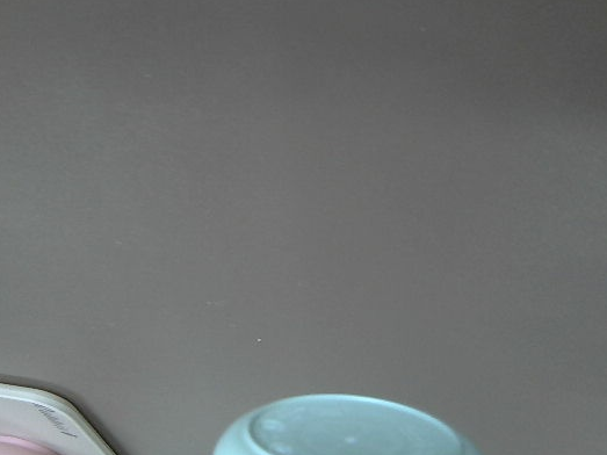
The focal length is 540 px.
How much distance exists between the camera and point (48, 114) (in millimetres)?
223

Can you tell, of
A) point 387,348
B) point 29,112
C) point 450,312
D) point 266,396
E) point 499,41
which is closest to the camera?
point 499,41

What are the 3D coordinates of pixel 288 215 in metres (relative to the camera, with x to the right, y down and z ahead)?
(-0.007, -0.006, 0.246)

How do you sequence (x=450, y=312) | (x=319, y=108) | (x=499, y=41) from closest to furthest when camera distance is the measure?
(x=499, y=41), (x=319, y=108), (x=450, y=312)

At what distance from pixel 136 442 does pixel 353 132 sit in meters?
0.448

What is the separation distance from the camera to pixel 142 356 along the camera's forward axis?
0.383m

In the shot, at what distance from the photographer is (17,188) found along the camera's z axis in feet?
0.867

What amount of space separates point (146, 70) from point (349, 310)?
0.538ft

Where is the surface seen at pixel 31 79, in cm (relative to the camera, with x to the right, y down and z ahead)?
(-10.8, -5.9, 21.1)

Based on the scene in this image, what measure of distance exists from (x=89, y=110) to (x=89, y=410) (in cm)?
35.5

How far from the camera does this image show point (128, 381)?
41.9 cm

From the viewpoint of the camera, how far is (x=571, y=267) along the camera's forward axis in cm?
24.1

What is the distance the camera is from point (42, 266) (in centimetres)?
31.5

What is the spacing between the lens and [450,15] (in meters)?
0.166

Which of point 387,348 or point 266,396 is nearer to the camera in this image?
point 387,348

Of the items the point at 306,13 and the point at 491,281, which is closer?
the point at 306,13

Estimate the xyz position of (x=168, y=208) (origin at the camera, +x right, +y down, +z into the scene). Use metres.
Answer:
(-0.064, -0.009, 0.257)

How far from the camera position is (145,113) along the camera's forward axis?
214 millimetres

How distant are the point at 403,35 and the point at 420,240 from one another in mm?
100

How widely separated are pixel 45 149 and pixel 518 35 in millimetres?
197

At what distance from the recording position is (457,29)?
6.64 inches

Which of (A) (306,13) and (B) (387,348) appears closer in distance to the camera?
(A) (306,13)

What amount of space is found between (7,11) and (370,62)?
0.428ft
